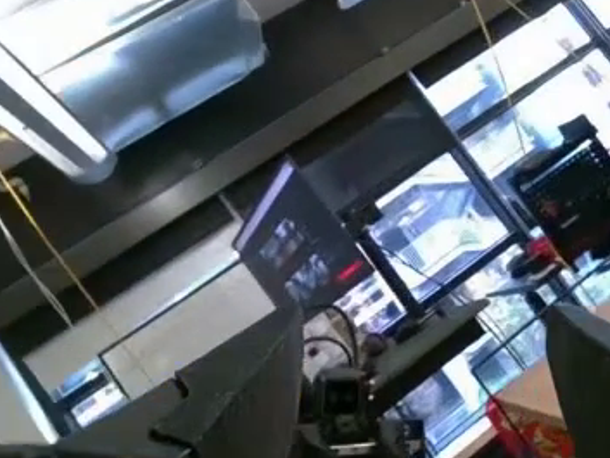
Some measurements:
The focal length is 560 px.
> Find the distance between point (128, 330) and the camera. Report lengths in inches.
138.8 inches
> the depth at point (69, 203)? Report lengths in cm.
361.7 centimetres
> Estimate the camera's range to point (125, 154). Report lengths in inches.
144.4 inches
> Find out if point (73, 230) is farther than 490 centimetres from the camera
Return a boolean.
false
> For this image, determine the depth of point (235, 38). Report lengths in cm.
339.2 centimetres
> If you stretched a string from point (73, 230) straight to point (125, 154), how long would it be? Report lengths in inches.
21.9 inches
